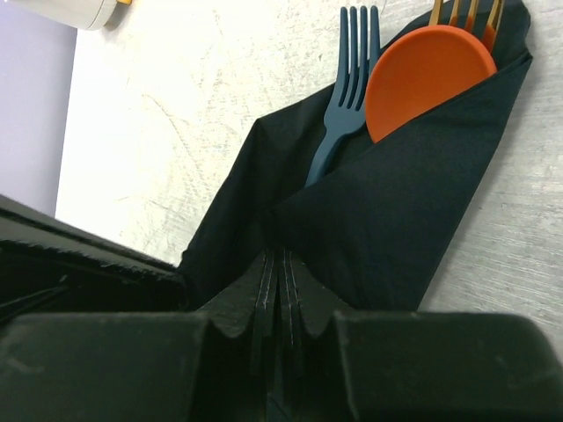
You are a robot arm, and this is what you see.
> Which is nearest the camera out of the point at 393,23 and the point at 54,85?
The point at 393,23.
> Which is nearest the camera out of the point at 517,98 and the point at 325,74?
The point at 517,98.
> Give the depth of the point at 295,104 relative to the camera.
15.9 cm.
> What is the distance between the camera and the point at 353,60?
13.8 cm.
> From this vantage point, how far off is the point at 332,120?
14.6 cm.
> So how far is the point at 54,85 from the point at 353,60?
56.7 cm.
